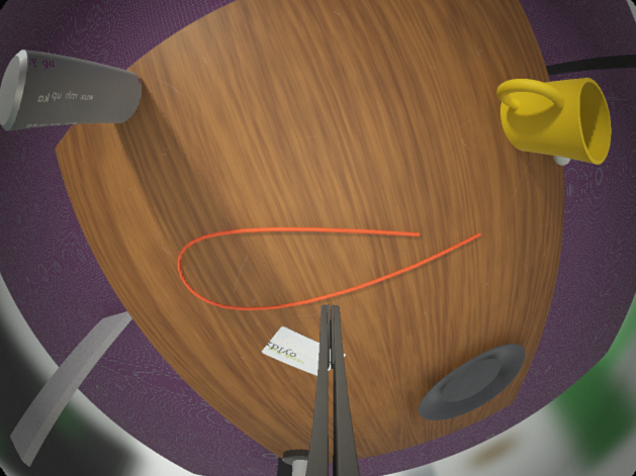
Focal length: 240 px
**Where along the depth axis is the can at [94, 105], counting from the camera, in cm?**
11

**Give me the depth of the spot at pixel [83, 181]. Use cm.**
19

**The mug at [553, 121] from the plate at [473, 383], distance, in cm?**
40

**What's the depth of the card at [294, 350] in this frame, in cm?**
26

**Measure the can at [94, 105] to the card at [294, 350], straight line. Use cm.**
31

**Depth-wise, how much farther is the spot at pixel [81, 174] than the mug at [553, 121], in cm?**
8

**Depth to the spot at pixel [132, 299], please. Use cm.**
24

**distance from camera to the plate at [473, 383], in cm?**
30

